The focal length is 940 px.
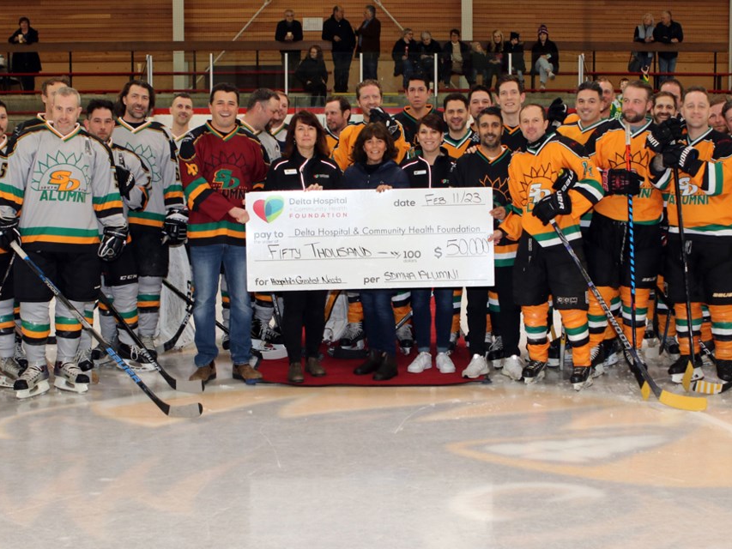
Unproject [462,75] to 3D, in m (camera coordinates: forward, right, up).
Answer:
(10.75, 1.11, 2.29)

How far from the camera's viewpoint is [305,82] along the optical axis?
10.8 metres

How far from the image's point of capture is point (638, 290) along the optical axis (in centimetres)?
504

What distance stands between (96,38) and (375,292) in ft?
39.1

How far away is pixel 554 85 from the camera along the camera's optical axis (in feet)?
37.6

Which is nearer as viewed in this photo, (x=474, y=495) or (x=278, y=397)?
(x=474, y=495)

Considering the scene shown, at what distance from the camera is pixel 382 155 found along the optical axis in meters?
4.95

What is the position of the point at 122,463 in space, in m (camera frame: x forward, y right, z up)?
(3.59, -0.93, -0.73)

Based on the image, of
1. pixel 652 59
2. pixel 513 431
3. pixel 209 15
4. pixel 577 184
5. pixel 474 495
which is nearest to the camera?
pixel 474 495

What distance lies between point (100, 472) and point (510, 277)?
8.15 feet

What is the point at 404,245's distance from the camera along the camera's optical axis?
502 cm

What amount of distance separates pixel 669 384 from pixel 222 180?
257cm

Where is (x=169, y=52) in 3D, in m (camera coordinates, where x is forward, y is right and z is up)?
(11.60, -2.43, 2.75)

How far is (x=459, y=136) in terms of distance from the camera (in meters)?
5.45

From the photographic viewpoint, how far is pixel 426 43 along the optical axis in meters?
11.2

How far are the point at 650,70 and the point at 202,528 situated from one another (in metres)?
10.9

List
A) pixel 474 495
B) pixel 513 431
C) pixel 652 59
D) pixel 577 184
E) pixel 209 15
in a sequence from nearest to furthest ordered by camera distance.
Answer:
pixel 474 495 → pixel 513 431 → pixel 577 184 → pixel 652 59 → pixel 209 15

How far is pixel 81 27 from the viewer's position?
15391 mm

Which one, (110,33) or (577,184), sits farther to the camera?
(110,33)

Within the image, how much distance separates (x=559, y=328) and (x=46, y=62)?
350 inches

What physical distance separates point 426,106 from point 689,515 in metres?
3.51

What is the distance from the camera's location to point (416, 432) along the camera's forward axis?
3.99 meters

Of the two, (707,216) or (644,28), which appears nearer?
(707,216)
